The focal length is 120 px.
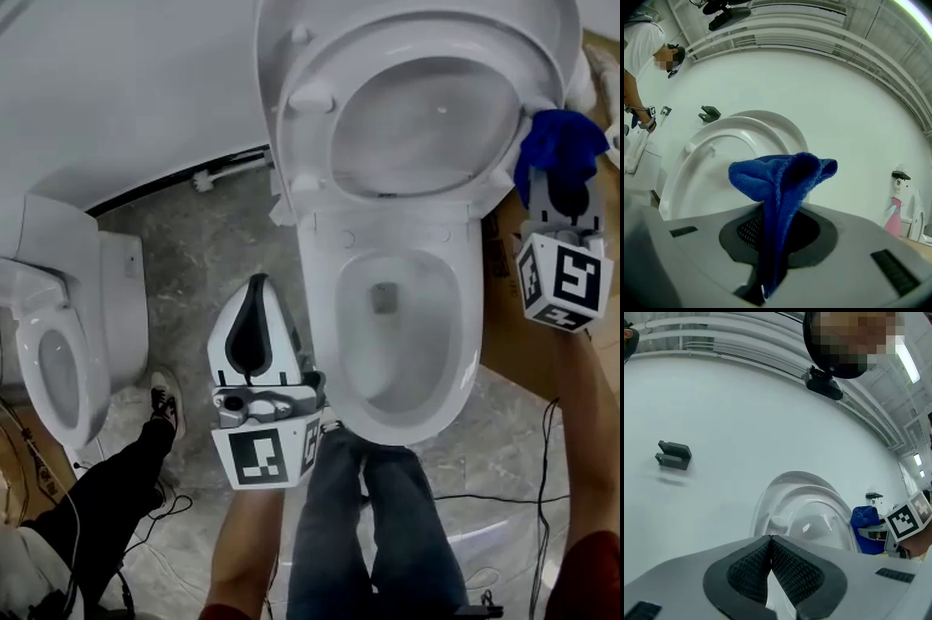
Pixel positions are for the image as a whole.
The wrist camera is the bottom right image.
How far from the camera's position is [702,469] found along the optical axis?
586 mm

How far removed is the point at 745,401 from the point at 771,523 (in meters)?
1.074

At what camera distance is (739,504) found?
22.88 inches

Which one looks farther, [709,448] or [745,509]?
[709,448]

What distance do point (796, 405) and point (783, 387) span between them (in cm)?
40.3

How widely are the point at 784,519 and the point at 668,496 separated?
0.603 m

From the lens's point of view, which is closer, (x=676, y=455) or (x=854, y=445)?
(x=676, y=455)

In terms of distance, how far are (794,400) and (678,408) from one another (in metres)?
1.217

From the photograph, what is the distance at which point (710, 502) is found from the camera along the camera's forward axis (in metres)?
0.525

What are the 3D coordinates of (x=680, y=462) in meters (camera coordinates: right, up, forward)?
(-0.530, 0.029, 0.527)

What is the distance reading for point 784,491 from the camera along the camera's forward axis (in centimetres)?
41.2

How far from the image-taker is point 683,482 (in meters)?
0.511

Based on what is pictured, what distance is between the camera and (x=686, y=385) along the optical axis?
84.3 cm

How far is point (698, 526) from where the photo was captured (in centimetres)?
44.8

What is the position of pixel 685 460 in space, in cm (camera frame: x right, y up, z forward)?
(-51.6, 4.2, 55.0)

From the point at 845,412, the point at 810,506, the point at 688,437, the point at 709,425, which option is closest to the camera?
the point at 810,506

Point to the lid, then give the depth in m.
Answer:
[805,511], 0.389 m

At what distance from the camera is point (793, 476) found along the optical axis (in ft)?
1.485
